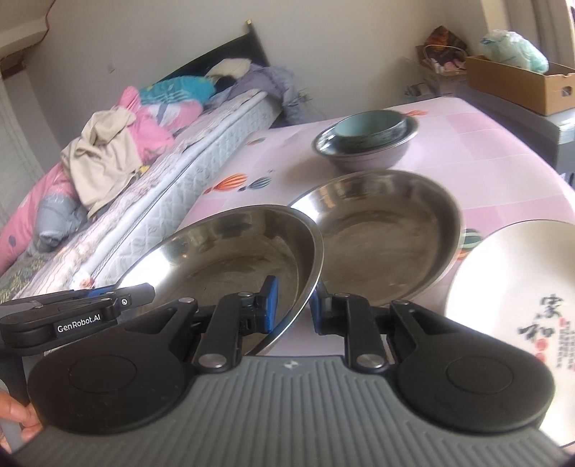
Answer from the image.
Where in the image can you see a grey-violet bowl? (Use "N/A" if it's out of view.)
(370, 159)
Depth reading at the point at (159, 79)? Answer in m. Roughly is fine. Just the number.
1.9
